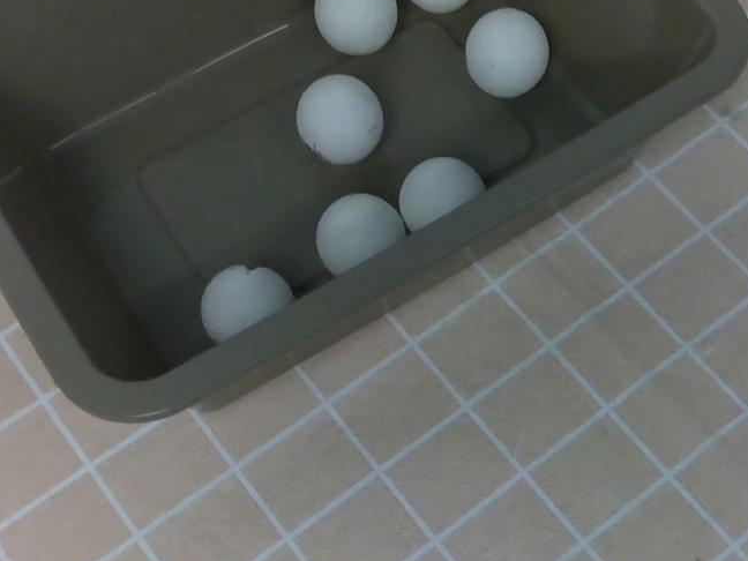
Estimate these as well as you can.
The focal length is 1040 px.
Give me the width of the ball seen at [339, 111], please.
4.0 cm

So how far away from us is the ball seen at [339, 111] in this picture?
47.1 cm

